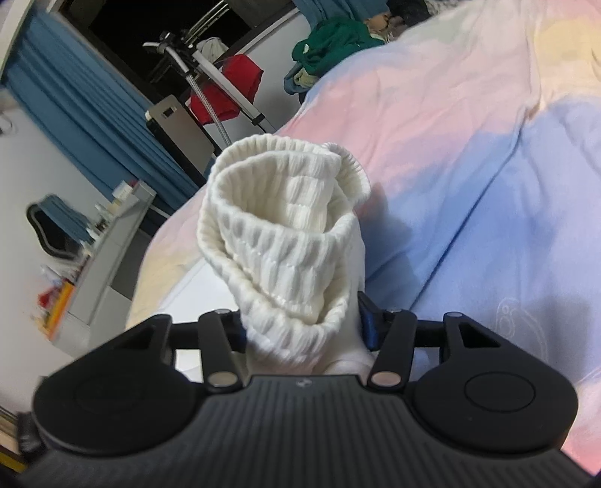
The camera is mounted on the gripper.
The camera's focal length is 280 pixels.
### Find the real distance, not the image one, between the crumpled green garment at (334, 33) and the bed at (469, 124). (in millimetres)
1256 mm

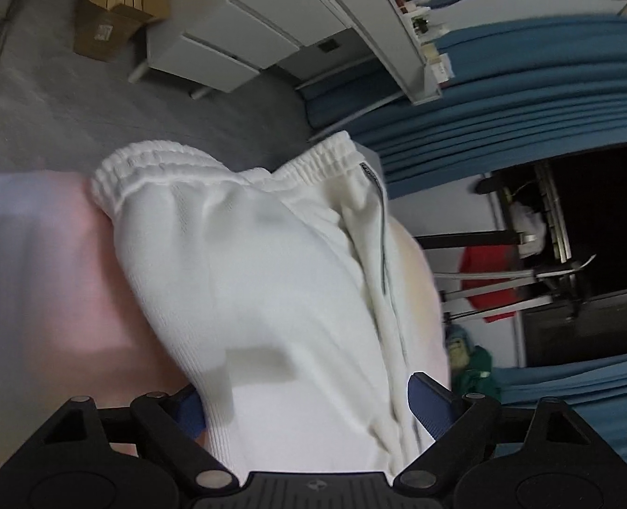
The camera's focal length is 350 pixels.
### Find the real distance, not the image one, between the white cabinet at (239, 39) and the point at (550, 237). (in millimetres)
2240 mm

